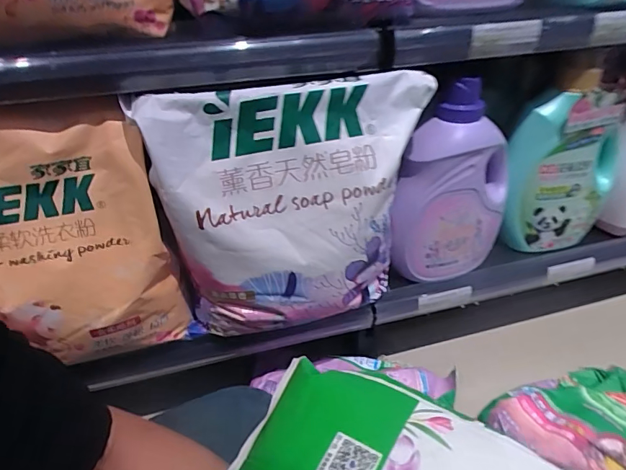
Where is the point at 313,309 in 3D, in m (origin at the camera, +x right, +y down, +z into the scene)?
(0.000, 0.095, 0.572)

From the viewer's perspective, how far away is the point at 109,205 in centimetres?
48.2

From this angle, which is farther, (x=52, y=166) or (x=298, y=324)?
(x=298, y=324)

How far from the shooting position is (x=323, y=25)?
1.520 feet

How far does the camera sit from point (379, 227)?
559mm

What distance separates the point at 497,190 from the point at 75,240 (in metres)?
0.566

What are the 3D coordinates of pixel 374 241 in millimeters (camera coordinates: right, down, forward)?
(77, 9, 563)

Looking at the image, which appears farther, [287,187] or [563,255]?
[563,255]

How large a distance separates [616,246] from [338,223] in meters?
0.530

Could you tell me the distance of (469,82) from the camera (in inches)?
22.02

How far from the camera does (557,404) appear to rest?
25.08 inches

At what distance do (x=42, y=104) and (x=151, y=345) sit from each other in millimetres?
304

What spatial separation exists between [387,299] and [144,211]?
371mm

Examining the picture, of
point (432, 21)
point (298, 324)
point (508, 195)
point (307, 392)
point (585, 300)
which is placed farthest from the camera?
point (585, 300)

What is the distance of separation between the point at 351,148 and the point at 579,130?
363 mm

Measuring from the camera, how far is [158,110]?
1.450 feet

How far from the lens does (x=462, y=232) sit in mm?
640

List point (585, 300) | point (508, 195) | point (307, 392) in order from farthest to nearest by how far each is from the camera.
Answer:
point (585, 300) → point (508, 195) → point (307, 392)

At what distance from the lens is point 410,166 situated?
60.6cm

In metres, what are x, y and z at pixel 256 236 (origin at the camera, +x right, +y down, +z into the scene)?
(-0.063, 0.002, 0.502)

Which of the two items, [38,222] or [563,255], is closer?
[38,222]

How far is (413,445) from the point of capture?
10.05 inches

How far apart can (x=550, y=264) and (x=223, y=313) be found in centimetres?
52.7
